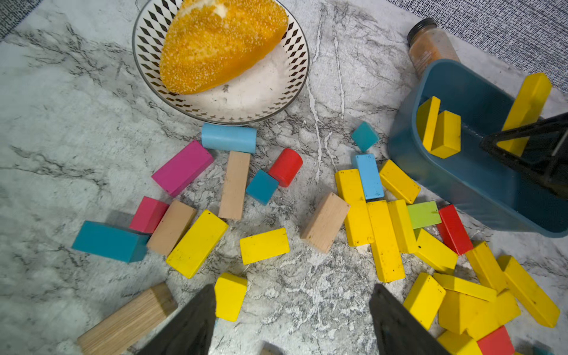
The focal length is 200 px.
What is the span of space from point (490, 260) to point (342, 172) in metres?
0.231

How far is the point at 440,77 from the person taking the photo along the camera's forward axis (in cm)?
29.0

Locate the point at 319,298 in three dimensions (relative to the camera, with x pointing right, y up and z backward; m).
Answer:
(0.033, -0.125, -0.225)

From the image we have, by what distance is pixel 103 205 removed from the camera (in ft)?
0.681

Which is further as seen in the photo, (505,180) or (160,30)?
(505,180)

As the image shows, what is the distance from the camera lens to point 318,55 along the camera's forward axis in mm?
310

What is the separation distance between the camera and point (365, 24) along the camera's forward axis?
34.7cm

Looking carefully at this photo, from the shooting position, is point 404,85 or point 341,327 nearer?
point 341,327

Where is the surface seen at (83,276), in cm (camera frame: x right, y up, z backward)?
(-19.9, -8.6, -19.0)

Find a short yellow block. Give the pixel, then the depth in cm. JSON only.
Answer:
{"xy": [230, 297], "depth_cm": 18.3}

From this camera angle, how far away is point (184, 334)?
67 mm

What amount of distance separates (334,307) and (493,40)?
0.570 meters

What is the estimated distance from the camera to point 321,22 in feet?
1.075

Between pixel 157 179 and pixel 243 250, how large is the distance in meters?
0.116

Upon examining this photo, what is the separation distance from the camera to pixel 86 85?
0.765ft

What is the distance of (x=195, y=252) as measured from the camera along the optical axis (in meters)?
0.201

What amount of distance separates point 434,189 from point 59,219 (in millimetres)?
441

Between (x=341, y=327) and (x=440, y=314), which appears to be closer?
(x=341, y=327)
